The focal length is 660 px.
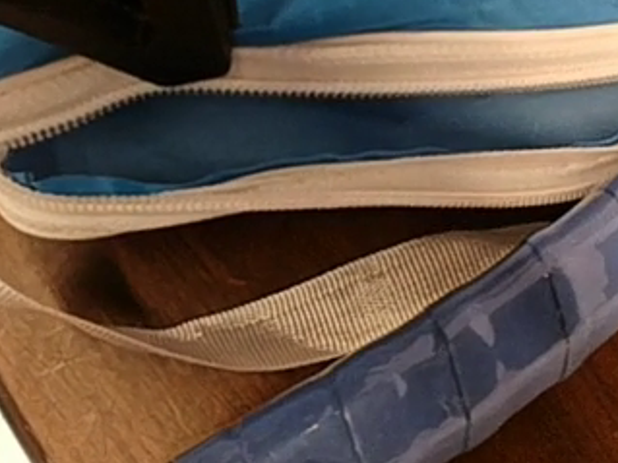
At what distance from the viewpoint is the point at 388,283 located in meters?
0.150

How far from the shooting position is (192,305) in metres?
0.151

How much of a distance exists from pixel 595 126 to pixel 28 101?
11.5cm

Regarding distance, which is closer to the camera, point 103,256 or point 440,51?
point 440,51

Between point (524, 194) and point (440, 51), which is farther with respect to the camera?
point (524, 194)

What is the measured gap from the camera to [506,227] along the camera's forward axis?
0.506 feet

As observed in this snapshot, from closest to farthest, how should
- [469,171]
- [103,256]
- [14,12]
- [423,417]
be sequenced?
1. [14,12]
2. [423,417]
3. [469,171]
4. [103,256]

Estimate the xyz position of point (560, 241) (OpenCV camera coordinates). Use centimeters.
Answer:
(4.7, 0.3, 11.8)

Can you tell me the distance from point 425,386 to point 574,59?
0.068m

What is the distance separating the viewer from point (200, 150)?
12.5 centimetres

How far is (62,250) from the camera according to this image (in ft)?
0.500

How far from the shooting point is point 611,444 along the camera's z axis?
0.146m

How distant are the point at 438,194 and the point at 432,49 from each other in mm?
31

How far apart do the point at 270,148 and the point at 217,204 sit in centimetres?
1.5

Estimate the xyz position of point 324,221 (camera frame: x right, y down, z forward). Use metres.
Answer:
(0.004, -0.002, 0.157)

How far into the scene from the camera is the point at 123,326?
14.9 centimetres

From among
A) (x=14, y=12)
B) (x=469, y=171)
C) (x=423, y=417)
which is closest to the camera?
(x=14, y=12)

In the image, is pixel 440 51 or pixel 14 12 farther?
pixel 440 51

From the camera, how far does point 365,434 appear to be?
0.104 metres

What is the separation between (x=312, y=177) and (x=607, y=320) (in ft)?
0.209

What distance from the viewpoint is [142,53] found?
0.097m

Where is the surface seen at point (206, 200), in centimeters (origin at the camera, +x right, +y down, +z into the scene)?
(-1.9, -0.6, 12.2)
